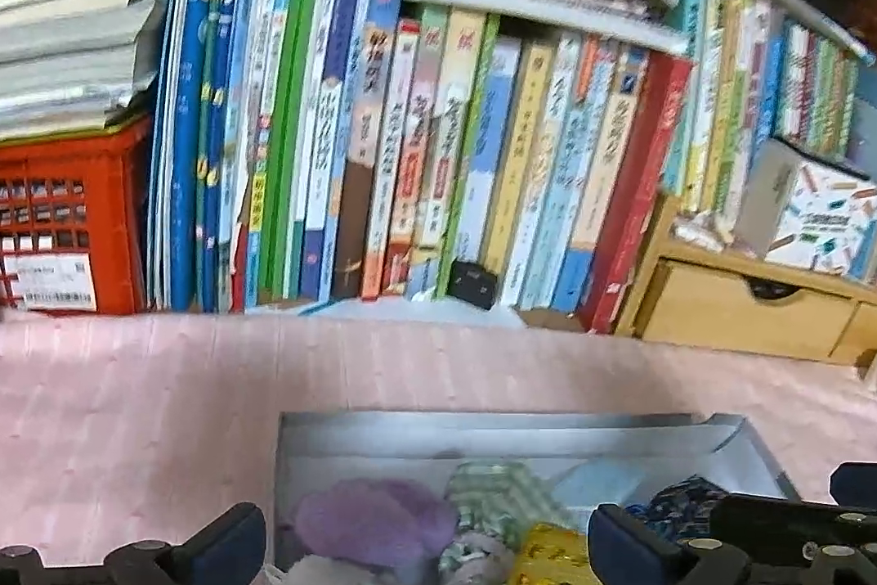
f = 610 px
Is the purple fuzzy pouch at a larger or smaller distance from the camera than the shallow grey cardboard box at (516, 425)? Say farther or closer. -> closer
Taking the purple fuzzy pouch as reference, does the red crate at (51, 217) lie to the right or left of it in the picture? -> left
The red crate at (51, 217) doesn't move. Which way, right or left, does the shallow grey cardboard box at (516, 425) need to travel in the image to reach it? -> left
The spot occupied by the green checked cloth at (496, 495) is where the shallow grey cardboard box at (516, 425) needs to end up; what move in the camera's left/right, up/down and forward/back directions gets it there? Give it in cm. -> left by 2.0, then down by 2.1, then back by 8.2
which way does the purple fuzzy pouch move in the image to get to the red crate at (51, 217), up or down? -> up
